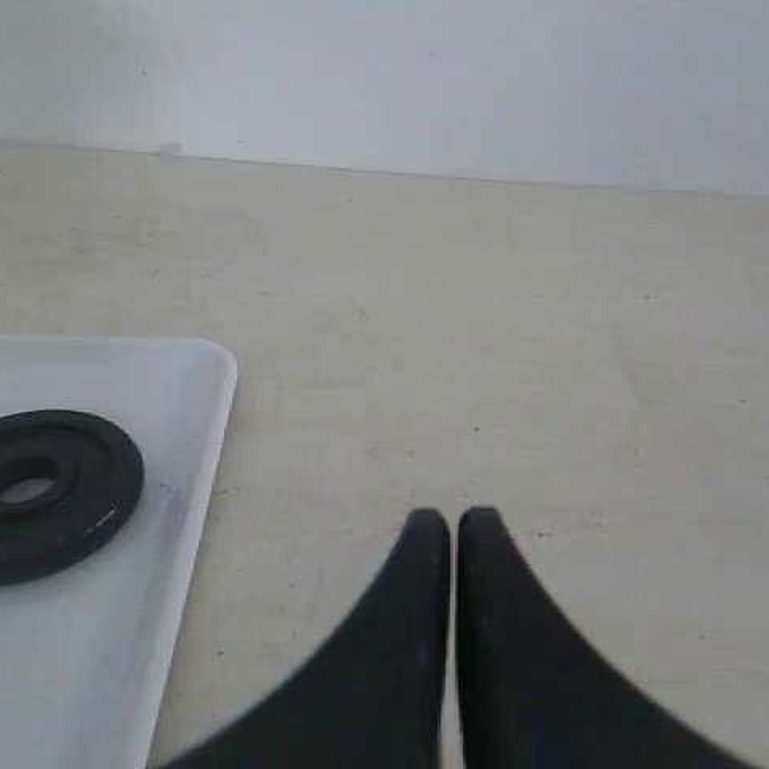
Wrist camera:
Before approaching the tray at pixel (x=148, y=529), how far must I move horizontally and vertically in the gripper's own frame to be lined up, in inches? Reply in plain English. In the gripper's frame, pointing the fingers straight at the tray at pixel (x=148, y=529) calls for a shift of 5.1 inches to the left and 4.5 inches down.
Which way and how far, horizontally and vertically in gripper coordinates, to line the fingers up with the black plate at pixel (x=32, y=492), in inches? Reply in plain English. To center the black plate at pixel (x=32, y=492) on the tool axis, the gripper moves 7.2 inches to the left and 4.2 inches down.
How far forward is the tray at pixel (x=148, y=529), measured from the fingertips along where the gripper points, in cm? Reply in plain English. Moving straight along its axis, the tool tip reaches the level of the tray at pixel (x=148, y=529) after 18.7 centimetres.
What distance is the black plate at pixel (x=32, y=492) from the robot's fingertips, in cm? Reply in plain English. The distance from the fingertips to the black plate at pixel (x=32, y=492) is 29.4 centimetres.
